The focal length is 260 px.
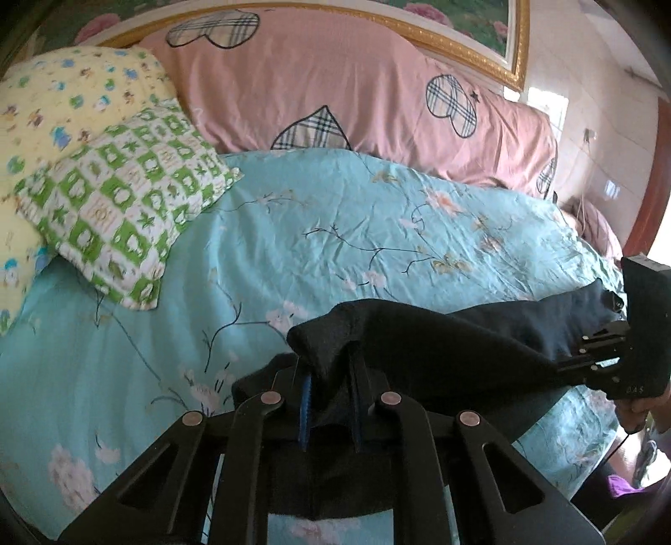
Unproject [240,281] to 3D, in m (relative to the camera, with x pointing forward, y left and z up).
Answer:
(0.269, 0.097, 0.001)

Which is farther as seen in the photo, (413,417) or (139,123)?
(139,123)

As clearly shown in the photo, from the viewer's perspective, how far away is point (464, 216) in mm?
489

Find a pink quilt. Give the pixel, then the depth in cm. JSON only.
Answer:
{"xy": [336, 84], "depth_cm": 41.9}

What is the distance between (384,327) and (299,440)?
0.094 m

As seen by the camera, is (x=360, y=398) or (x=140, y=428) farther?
(x=140, y=428)

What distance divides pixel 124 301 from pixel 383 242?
1.120 feet

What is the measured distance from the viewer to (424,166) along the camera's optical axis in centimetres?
58.5

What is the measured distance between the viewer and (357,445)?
64 mm

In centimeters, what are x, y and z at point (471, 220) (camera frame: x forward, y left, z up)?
(48.3, -30.2, 13.1)

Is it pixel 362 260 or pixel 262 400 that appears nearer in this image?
pixel 262 400

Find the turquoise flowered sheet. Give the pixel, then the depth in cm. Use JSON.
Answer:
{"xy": [336, 235], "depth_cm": 35.9}

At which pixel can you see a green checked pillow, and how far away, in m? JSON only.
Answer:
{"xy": [126, 218], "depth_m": 0.213}

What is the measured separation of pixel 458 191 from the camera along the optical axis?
0.565 m

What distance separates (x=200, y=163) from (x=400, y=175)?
1.373 ft

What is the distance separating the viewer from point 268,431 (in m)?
0.064

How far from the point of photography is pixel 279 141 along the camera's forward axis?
48.9 cm

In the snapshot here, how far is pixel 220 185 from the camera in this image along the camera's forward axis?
0.391 meters

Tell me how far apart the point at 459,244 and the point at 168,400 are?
1.502 ft

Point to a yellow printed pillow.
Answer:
(63, 97)

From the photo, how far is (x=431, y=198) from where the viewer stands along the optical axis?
51.3cm
